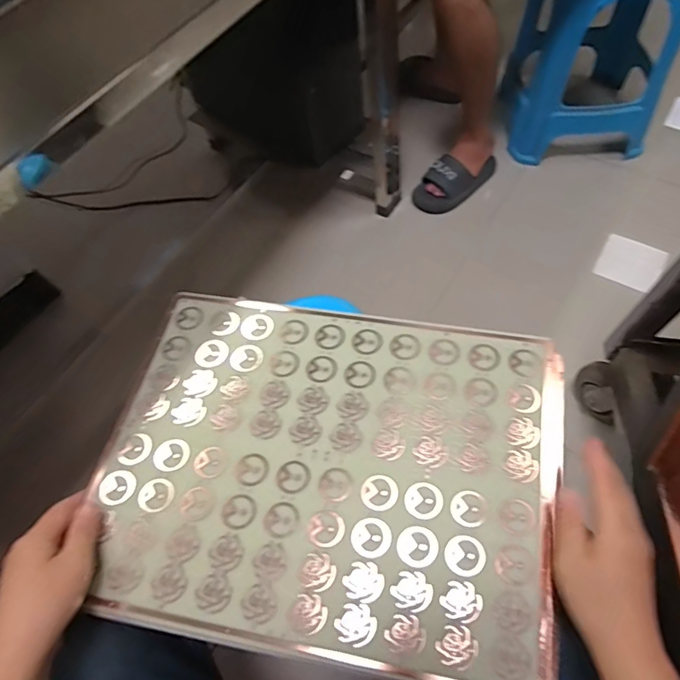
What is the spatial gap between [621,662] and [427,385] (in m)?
0.25

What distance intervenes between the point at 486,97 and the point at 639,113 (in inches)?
16.14

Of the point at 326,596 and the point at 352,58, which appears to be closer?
the point at 326,596

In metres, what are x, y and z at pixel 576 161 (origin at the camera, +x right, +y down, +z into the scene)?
(0.632, -0.473, 1.211)

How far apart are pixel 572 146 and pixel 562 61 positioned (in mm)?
229

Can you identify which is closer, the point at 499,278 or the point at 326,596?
the point at 326,596

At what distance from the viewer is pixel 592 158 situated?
1.22m

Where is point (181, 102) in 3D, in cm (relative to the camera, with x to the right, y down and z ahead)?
(-42.2, -63.4, 131.2)

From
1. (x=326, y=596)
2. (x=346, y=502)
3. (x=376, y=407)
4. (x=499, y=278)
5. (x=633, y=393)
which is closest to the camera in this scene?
(x=326, y=596)

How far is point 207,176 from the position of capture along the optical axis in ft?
4.62

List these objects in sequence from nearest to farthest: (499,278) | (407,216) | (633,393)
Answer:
(633,393)
(499,278)
(407,216)

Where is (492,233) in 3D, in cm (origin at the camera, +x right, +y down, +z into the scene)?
(38.7, -26.7, 115.3)

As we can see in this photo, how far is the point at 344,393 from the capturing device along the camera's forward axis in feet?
1.44

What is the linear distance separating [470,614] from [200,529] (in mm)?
235

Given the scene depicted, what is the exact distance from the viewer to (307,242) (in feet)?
3.92

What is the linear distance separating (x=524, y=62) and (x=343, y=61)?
619 millimetres

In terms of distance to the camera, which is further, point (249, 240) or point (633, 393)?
point (249, 240)

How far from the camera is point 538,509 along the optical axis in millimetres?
363

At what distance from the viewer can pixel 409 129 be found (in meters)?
1.25

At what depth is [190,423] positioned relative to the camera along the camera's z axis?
1.458ft

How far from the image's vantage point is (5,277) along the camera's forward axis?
1067mm

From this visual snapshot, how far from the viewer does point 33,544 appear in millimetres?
361

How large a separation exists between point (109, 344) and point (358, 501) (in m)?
0.80
